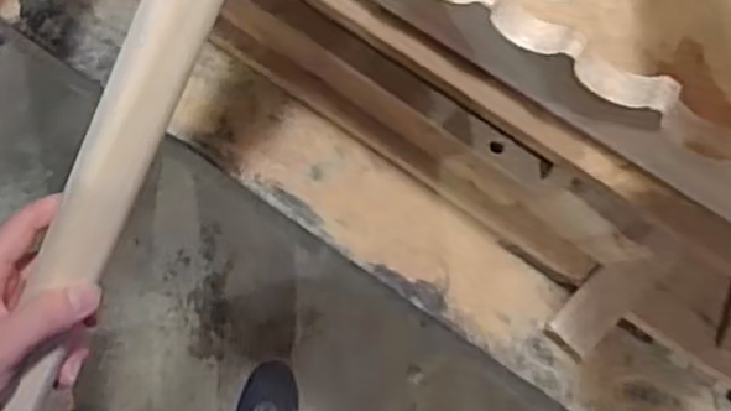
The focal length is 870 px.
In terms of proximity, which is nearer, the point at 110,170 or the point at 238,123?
the point at 110,170

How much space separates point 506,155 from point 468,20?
15.3 cm

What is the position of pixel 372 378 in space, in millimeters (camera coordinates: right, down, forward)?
(4, 262, 1405)

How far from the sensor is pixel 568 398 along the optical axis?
2.242 ft

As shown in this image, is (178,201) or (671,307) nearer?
(671,307)

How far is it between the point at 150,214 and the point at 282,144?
0.756 metres

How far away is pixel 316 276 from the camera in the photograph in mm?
1414

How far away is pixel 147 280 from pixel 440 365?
0.471 metres

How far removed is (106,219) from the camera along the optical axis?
0.410 metres

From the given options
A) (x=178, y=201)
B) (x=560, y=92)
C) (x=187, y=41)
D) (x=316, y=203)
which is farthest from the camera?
(x=178, y=201)

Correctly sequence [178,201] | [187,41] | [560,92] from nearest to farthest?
[187,41], [560,92], [178,201]

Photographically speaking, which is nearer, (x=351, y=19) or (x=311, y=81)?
(x=351, y=19)

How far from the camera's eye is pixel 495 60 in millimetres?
502

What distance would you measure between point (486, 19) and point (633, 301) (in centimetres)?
30.3

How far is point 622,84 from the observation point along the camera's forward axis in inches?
18.73

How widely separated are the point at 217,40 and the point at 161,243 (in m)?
0.748

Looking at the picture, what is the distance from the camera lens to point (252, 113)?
26.81 inches

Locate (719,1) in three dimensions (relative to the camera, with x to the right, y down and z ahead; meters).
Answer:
(0.194, -0.116, 0.521)

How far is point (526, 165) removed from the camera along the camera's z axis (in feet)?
2.007

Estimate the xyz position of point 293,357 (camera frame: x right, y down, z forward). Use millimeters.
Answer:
(-117, 236, 1405)

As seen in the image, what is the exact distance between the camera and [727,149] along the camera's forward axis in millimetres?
473

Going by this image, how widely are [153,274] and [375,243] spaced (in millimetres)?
767

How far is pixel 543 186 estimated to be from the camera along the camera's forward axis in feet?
2.027
